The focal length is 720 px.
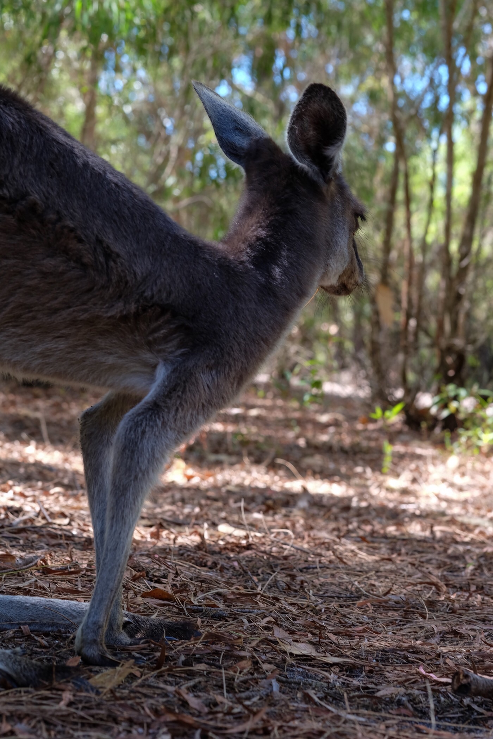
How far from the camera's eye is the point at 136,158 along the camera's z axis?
606 inches

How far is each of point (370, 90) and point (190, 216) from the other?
3.91 metres

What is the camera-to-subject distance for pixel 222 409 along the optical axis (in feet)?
8.77

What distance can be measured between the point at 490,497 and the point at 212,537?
2923mm

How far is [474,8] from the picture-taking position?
7676 millimetres

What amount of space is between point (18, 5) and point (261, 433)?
569cm

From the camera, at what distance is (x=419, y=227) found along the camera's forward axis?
682 inches

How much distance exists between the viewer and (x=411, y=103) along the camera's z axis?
1186 cm

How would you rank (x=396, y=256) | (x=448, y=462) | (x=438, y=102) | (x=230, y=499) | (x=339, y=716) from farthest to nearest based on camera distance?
(x=396, y=256) → (x=438, y=102) → (x=448, y=462) → (x=230, y=499) → (x=339, y=716)

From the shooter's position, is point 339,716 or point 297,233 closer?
point 339,716

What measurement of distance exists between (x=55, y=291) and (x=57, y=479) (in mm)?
3224

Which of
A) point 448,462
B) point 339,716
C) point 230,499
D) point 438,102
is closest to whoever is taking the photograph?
point 339,716

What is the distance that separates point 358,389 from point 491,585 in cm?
823

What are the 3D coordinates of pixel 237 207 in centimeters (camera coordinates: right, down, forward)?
(-4, -73, 324)

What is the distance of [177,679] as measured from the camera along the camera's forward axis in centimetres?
229

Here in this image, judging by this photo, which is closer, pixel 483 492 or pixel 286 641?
pixel 286 641

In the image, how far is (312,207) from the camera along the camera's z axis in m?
3.05

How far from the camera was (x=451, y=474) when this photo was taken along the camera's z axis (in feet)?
22.9

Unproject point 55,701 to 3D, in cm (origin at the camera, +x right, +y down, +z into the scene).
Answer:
(-54, 95, 204)

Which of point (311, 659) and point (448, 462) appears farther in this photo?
point (448, 462)

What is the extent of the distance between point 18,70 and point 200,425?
11340mm

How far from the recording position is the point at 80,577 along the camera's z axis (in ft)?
10.6

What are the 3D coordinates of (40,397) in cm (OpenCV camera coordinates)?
(-280, 38, 975)
